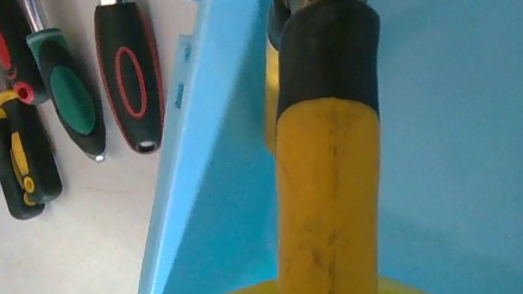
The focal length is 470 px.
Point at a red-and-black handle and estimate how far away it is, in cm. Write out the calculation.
Position in the image: (130, 68)
Endpoints: (117, 3), (146, 153)
Size in the image = sqrt((146 - 117)**2 + (153 - 3)**2) = 153 px
Real size ~ 6.6 cm
Depth = focal length * real size / size in the image = 470 * 6.6 / 153 = 20.3 cm
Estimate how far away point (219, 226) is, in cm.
16.0
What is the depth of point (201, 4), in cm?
11.0
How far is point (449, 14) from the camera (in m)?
0.154
